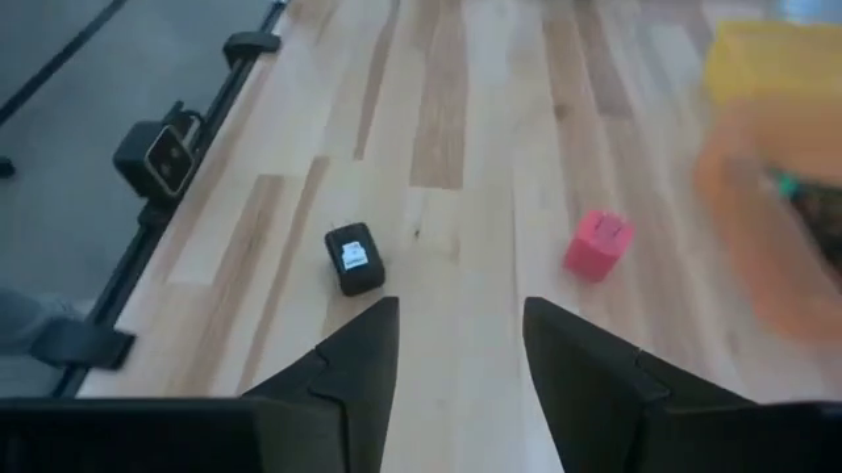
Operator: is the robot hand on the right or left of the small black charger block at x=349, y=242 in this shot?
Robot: Right
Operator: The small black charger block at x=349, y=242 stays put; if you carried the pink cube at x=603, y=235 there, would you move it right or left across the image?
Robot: Left
